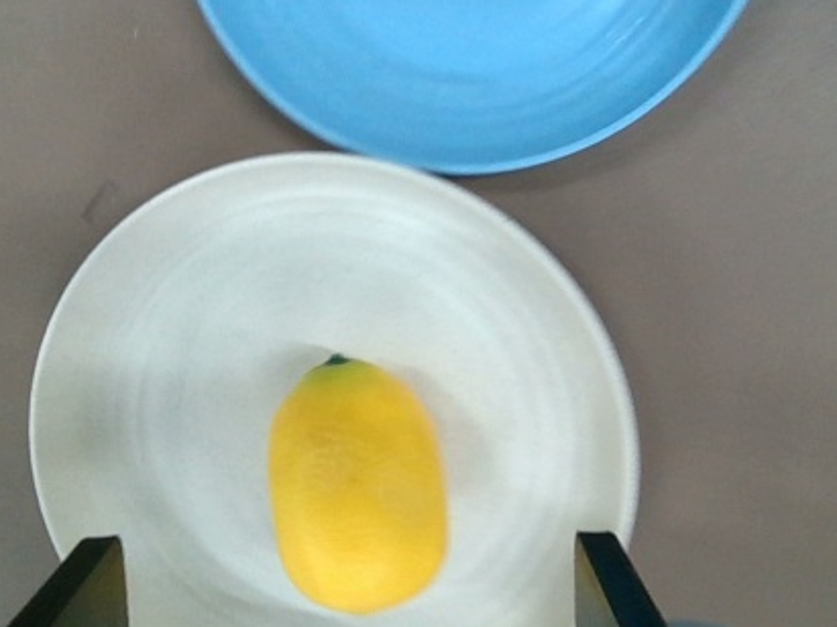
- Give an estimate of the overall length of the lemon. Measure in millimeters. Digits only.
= 83
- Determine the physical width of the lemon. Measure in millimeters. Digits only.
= 59
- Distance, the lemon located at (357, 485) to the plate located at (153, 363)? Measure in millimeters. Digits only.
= 107
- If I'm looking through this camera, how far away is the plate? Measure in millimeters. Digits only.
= 311
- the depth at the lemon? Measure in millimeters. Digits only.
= 252
